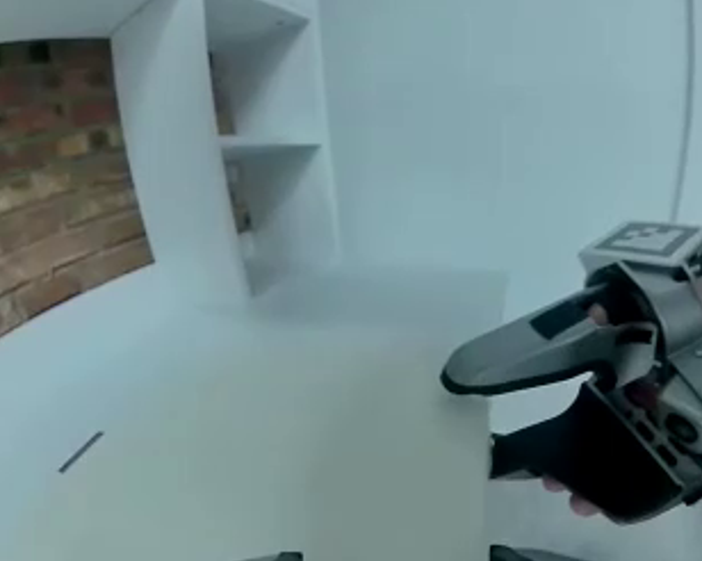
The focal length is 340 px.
(1) From where this photo was taken, how far away is pixel (265, 167) (centimeters)? Just the number.
Solution: 77.4
(2) From where this photo was taken, how far away is pixel (306, 149) (centimeters)? Just the number.
Solution: 71.3
(3) From where this photo was taken, how far away is pixel (687, 270) (centimeters)? Just the number.
Solution: 13.1
